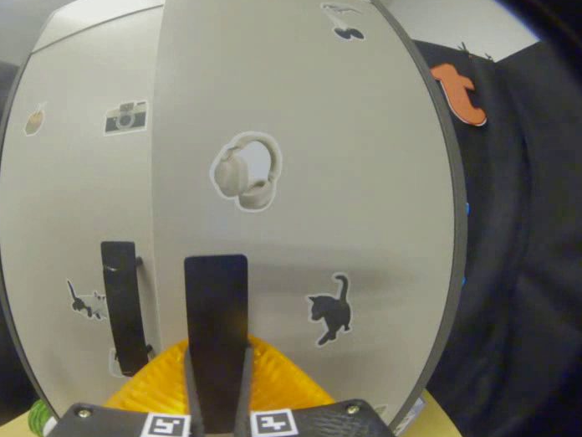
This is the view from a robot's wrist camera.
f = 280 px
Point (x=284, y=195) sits 15.5 centimetres from the camera.
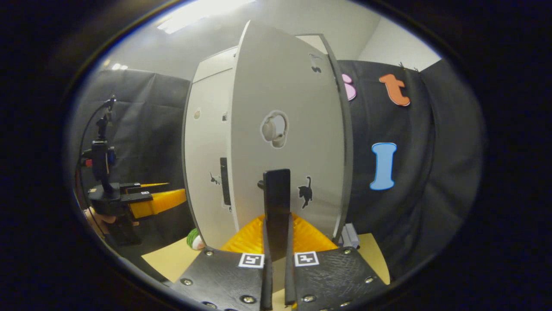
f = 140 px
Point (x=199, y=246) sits 41.0 centimetres from the camera.
